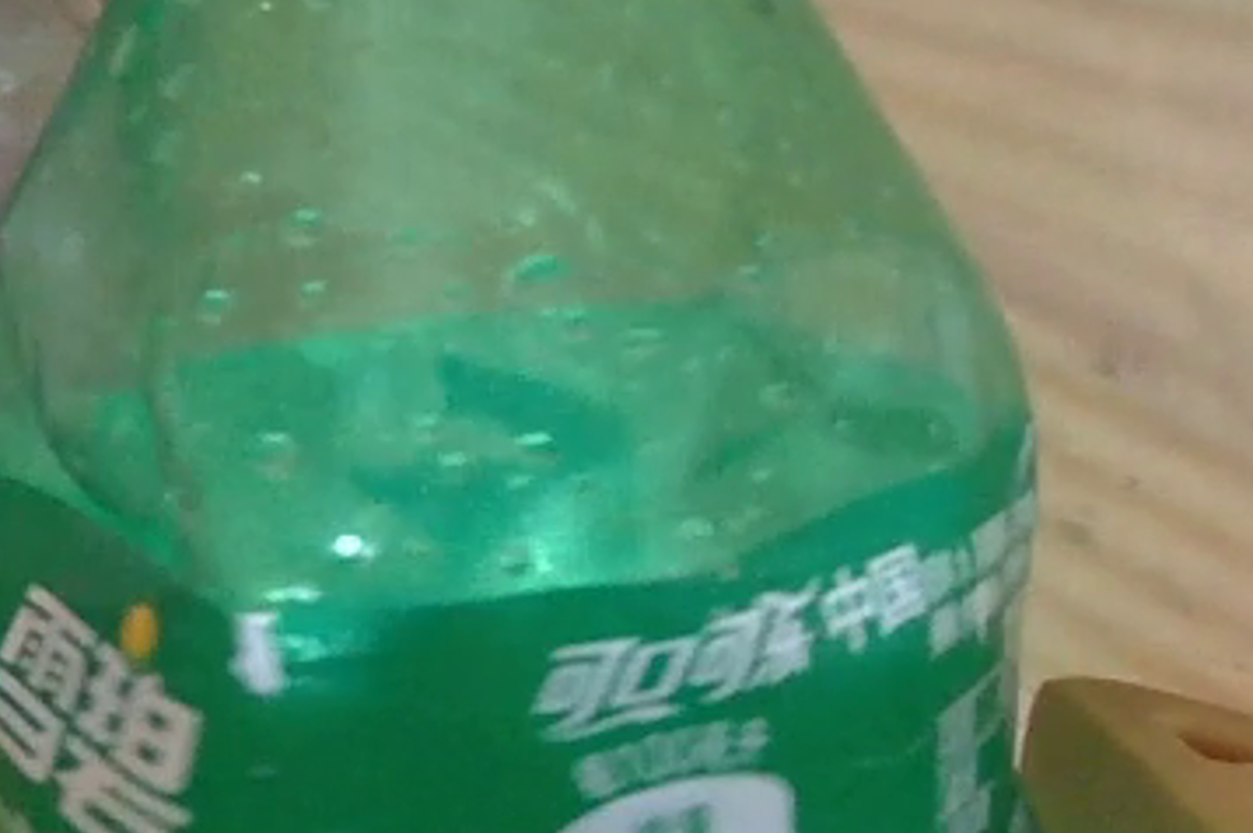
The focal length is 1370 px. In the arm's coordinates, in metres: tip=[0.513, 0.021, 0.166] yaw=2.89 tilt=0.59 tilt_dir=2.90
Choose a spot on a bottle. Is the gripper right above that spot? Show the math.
Bottle: pixel (495, 446)
Going straight down, the gripper lands at: (498, 744)
Error right in the image ≈ -0.009 m
Error up in the image ≈ 0.035 m
Image right, in the arm's axes = (cos(yaw), sin(yaw)) = (cos(2.89), sin(2.89)) = (-0.969, 0.249)
Image up, in the arm's axes = (-sin(yaw), cos(yaw)) = (-0.249, -0.969)
Move = error right × image right + error up × image up = -0.009 × (-0.969, 0.249) + 0.035 × (-0.249, -0.969) = (0.000, -0.036) m
New position = tip + move = (0.513, 0.021) + (0.000, -0.036) = (0.513, -0.015) m
Length of the move = √(0.000² + (-0.036)²) = 0.036 m
Lined up (within 0.02 m)? 0.036 ≥ 0.02, so no
